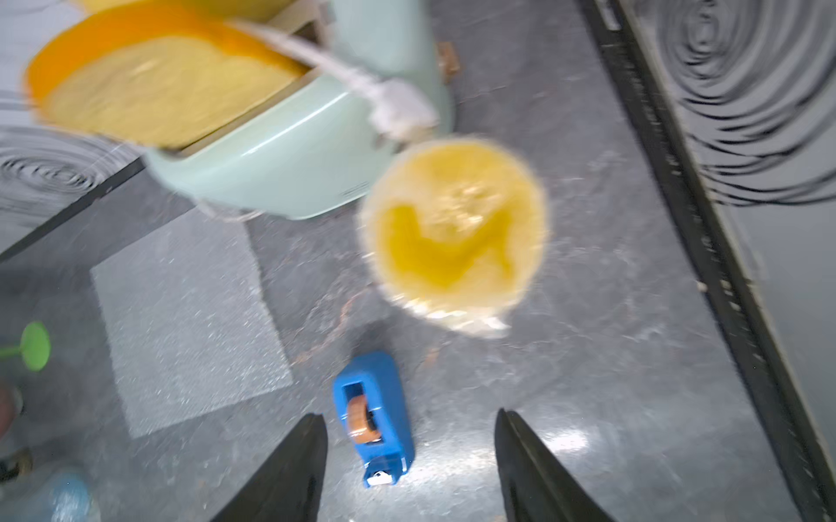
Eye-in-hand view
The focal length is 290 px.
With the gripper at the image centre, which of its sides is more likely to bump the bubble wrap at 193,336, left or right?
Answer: Left
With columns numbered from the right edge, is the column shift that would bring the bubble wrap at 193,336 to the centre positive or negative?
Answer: Negative
